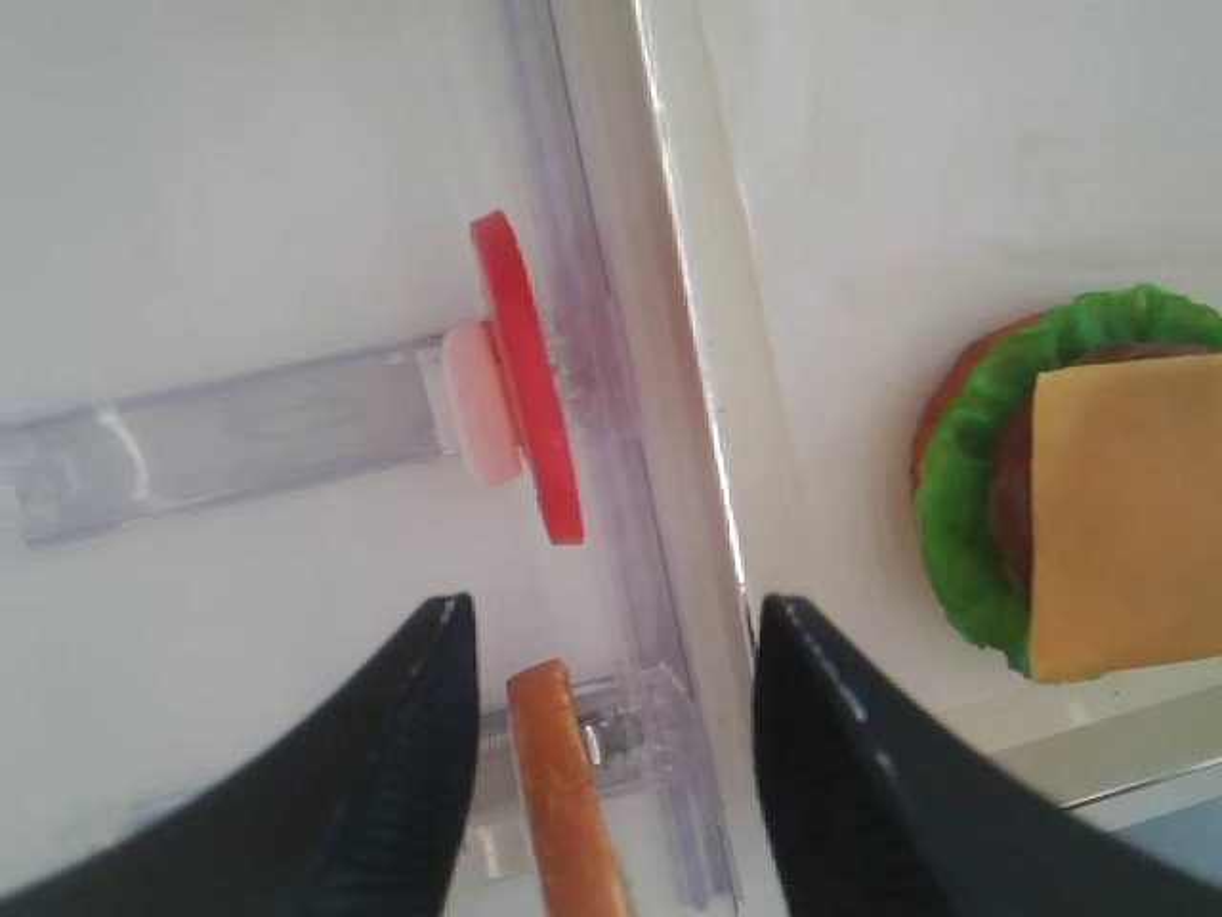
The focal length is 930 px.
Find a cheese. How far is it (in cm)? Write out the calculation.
Pixel: (1127, 449)
Edges: (1125, 363), (1125, 667)
Apparent span = 667 - 363 = 304 px
Real span: about 8.3 cm
Distance = focal length * real span / apparent span = 930 * 8.3 / 304 = 25.4 cm
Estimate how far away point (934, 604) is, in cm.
30.5
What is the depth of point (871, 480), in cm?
29.4
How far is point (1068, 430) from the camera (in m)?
0.246
